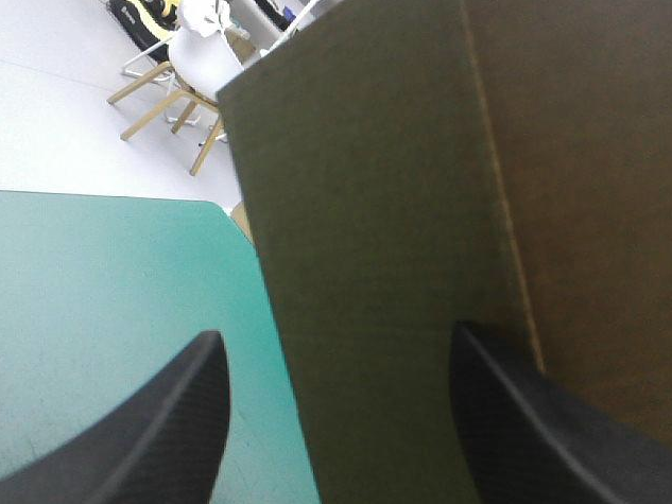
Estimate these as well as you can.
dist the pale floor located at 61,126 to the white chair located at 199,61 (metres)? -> 0.669 metres
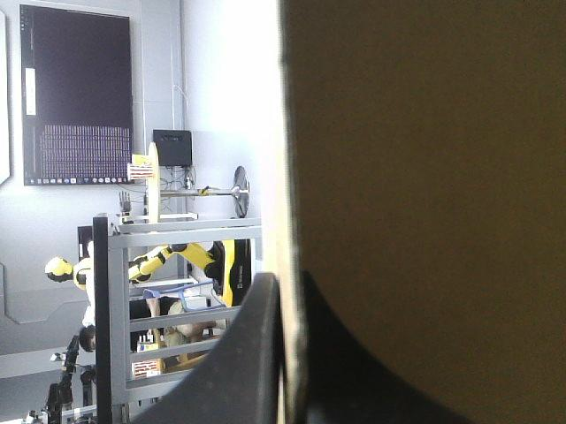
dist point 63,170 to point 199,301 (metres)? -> 1.819 metres
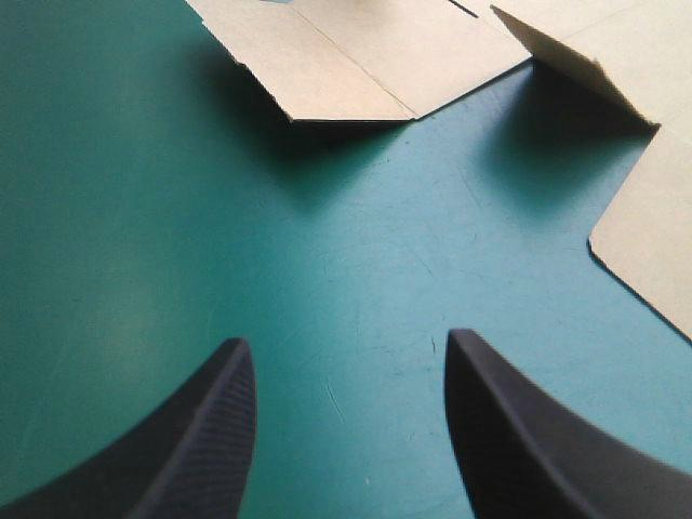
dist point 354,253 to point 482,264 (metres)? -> 0.069 metres
